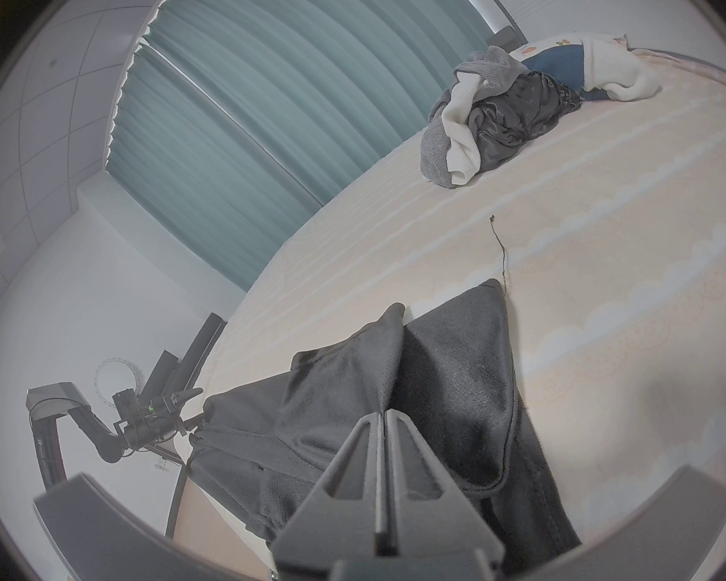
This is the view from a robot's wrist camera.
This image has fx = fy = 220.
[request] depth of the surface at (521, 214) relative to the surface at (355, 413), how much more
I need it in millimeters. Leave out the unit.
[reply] 34
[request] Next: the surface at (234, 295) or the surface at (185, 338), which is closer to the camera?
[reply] surface at (185, 338)
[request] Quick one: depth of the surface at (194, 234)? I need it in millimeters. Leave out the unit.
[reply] 2033
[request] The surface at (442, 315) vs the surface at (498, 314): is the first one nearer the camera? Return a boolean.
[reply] False
